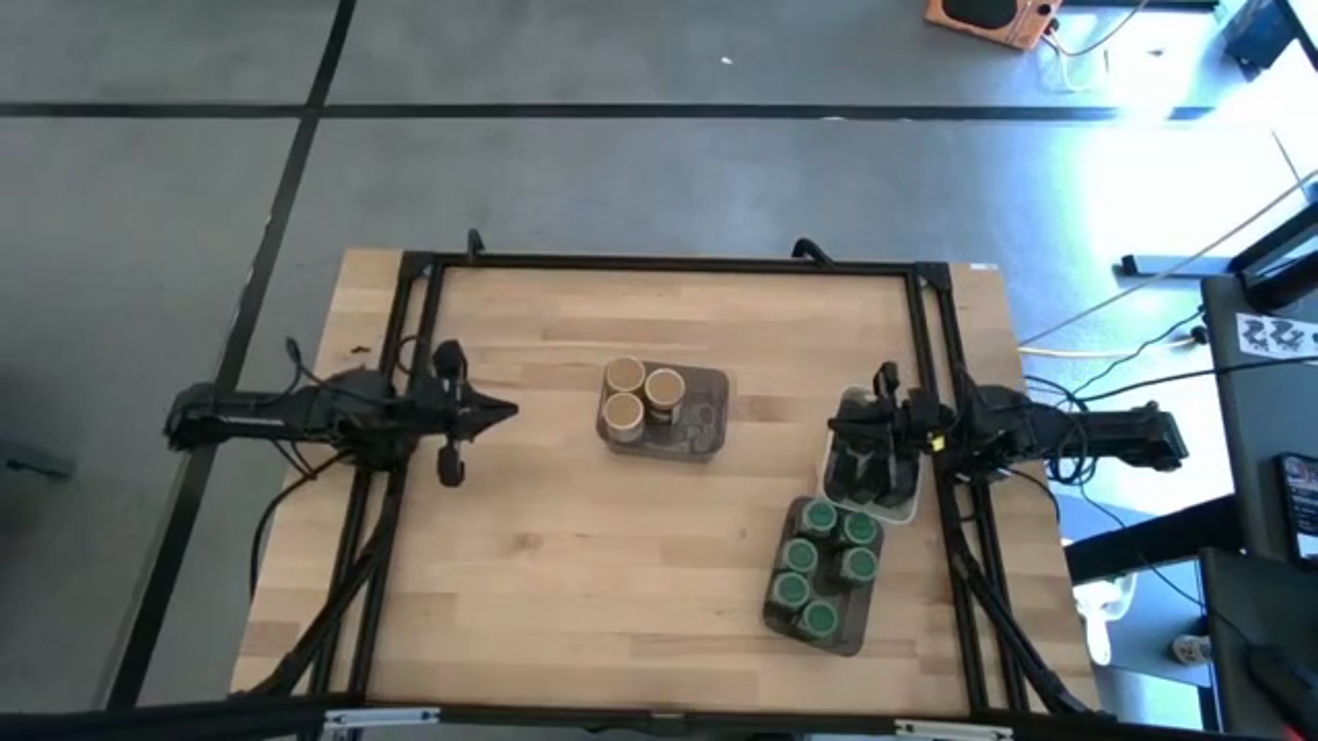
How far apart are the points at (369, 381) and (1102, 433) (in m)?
0.943
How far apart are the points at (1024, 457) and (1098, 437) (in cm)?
11.0
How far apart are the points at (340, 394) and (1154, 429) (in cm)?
104.3
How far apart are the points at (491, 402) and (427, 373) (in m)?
0.098
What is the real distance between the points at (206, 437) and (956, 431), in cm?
103.6
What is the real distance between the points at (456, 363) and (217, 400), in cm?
32.0
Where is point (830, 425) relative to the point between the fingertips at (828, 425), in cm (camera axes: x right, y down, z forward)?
0.3, 0.0, 0.2
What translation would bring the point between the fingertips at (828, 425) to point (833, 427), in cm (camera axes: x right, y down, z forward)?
0.4, 0.2, -0.7
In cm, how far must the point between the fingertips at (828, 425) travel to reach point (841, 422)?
1.6
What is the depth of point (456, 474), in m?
0.832
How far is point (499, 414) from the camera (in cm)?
88.4
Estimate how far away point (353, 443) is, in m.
0.910
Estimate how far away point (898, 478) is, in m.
0.819
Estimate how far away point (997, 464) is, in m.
0.909
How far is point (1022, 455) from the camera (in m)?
0.848
